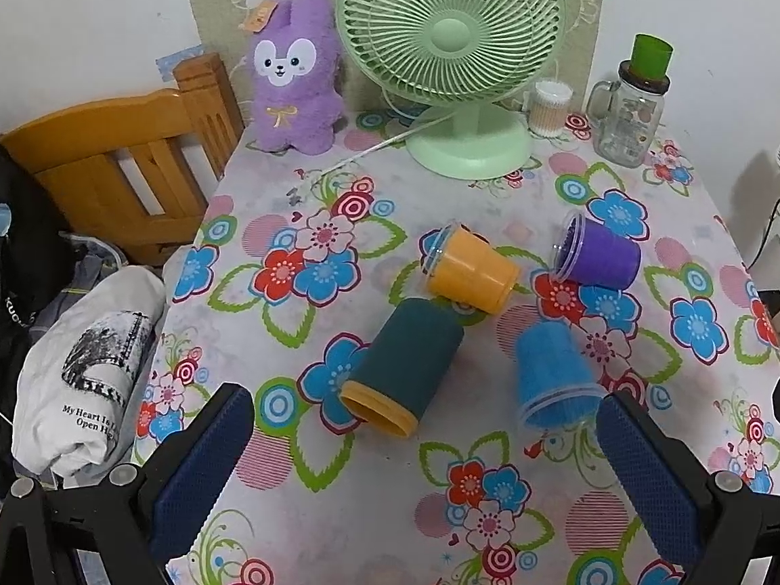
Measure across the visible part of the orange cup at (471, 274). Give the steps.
Real size ≈ 7.8 cm
Opposite edges: (433, 253), (510, 296)
Size in the image = √((510 - 433)² + (296 - 253)²) = 88 px
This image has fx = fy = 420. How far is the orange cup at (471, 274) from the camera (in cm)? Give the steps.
Depth = focal length · real size / size in the image = 420 · 7.8 / 88 = 37.2 cm
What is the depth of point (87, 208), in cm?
68.9
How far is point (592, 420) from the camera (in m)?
0.330
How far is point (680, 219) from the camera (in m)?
0.475
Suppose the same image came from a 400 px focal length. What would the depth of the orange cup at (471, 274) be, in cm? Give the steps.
Depth = focal length · real size / size in the image = 400 · 7.8 / 88 = 35.5 cm
